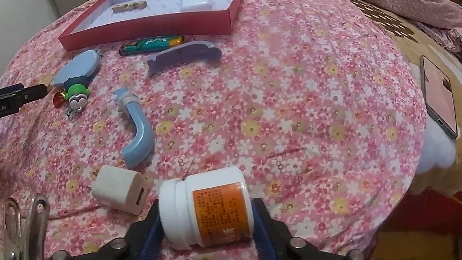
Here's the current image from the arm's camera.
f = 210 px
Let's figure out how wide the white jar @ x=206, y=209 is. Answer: roughly 43mm
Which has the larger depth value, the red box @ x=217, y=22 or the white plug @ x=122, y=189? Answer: the red box
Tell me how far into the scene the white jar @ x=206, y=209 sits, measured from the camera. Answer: roughly 94mm
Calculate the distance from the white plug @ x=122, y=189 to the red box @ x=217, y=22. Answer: roughly 188mm
